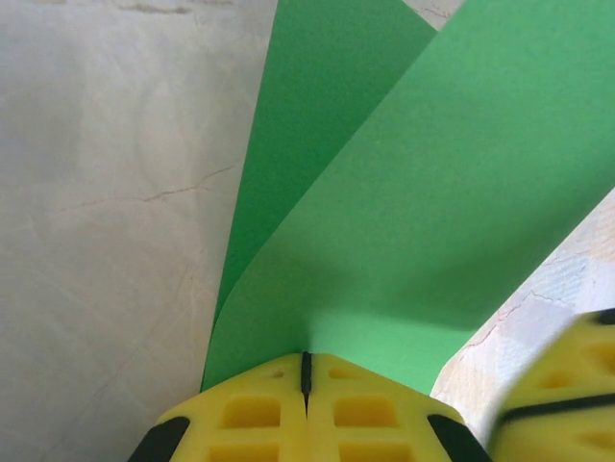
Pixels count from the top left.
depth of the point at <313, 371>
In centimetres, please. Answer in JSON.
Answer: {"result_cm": 7.9}
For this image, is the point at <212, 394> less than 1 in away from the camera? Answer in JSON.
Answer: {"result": false}
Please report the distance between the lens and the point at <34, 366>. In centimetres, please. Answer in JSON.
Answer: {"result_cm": 4.9}
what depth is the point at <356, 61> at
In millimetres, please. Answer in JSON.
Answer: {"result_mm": 72}
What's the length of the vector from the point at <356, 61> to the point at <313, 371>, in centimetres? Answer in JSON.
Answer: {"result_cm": 6.3}
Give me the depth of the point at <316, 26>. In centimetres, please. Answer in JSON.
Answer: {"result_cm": 6.5}
